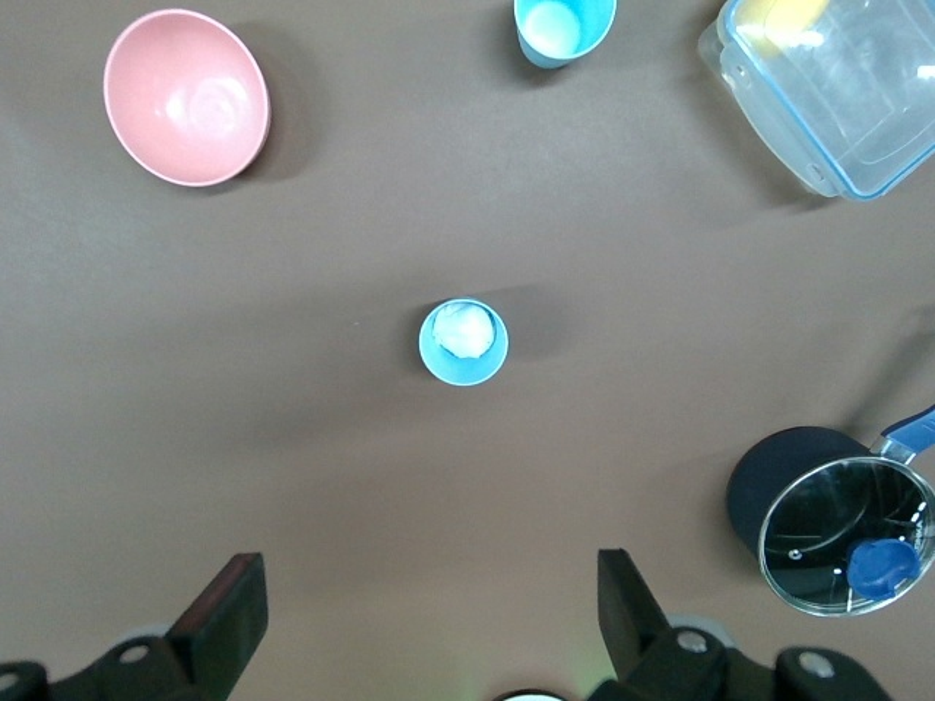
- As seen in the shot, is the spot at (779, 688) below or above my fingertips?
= below
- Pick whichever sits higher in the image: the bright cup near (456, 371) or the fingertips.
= the bright cup near (456, 371)
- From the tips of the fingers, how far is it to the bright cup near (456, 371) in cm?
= 38.3
